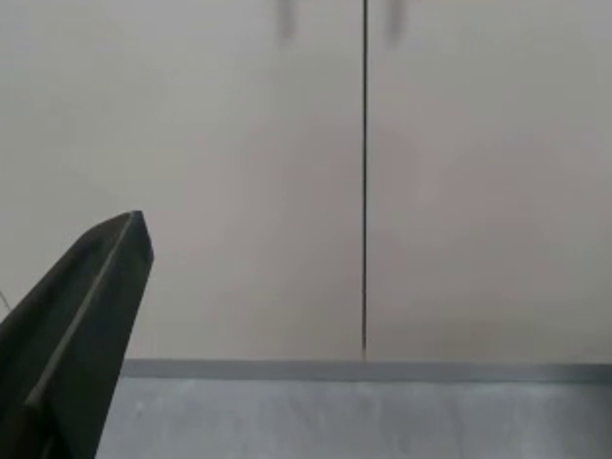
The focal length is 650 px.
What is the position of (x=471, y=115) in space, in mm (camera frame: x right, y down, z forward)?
(137, -94, 518)

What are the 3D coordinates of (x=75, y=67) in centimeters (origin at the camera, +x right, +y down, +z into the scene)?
(-18.5, -13.0, 52.4)

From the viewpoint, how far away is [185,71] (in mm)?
517

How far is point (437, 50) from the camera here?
48.4 cm

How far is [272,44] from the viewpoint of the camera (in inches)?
19.46

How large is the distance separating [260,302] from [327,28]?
32.1cm

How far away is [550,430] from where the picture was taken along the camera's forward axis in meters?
0.776

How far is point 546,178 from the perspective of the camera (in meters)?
0.555

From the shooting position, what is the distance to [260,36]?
490mm

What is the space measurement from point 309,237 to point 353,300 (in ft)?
0.330

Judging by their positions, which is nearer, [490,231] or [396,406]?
[490,231]

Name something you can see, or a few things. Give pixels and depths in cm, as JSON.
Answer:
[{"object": "double cabinet doors", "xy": [109, 93], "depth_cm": 53.7}]

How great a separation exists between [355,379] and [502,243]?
0.326 m

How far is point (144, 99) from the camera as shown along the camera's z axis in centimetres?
53.7

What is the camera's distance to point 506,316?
678mm

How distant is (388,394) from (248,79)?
1.593 feet

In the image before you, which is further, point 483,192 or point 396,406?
point 396,406

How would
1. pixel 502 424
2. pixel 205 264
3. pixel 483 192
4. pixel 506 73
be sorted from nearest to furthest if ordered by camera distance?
pixel 506 73, pixel 483 192, pixel 205 264, pixel 502 424
